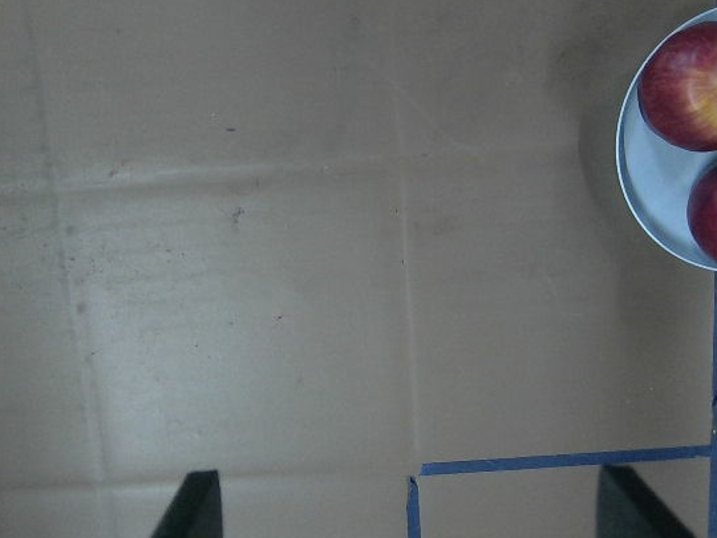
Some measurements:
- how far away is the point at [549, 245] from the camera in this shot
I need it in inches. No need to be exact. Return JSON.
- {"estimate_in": 18}
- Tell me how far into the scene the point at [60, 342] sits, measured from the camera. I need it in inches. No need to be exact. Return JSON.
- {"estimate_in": 18}
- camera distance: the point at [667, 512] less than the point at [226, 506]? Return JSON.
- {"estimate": true}
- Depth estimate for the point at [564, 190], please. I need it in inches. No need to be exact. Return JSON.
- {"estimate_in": 18}
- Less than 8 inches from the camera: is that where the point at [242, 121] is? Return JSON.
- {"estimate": false}
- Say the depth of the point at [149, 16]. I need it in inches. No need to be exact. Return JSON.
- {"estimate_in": 17}
